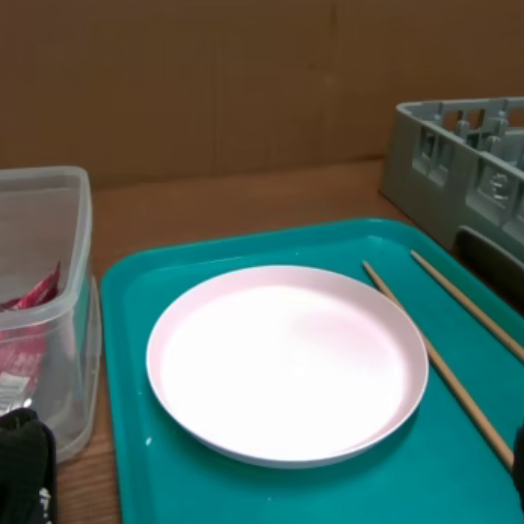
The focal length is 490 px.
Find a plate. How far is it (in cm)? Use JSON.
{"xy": [289, 364], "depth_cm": 33.9}
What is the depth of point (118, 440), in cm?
27.7
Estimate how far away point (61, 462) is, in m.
0.275
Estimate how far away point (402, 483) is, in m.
0.271
